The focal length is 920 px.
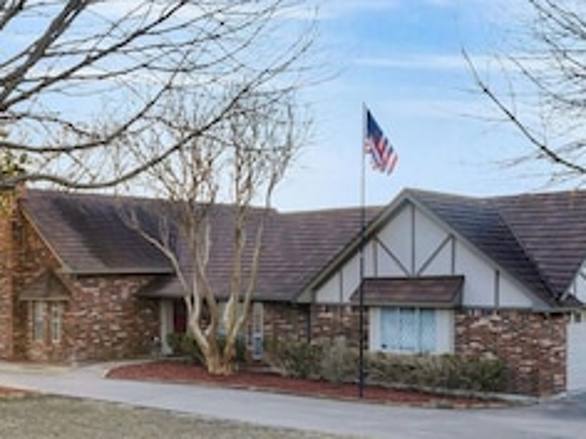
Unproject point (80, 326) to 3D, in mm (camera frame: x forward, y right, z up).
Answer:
(26811, -6294, -3176)

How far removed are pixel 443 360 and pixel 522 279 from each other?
261 cm

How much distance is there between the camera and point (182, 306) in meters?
28.8

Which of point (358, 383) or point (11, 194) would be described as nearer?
point (358, 383)

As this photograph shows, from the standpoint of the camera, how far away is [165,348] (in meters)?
28.4

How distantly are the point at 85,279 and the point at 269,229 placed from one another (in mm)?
6100

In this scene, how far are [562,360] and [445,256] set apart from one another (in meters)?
3.67

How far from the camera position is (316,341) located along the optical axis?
80.0ft

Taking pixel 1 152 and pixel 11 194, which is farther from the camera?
pixel 11 194

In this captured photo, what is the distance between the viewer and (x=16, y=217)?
93.5 ft

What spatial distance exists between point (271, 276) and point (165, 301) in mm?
4303

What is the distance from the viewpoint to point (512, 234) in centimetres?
2370

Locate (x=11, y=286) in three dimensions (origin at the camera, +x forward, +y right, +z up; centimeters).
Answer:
(2838, -885, -212)

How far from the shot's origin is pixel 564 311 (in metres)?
20.7

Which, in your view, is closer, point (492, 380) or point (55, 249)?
point (492, 380)

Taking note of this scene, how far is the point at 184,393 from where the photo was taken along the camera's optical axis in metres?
19.8

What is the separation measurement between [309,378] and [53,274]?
353 inches

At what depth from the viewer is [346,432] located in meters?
14.2

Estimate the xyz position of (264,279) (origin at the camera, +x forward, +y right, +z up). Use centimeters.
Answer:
(2644, -84, -174)

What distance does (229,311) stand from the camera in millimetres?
24664

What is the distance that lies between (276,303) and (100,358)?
579cm
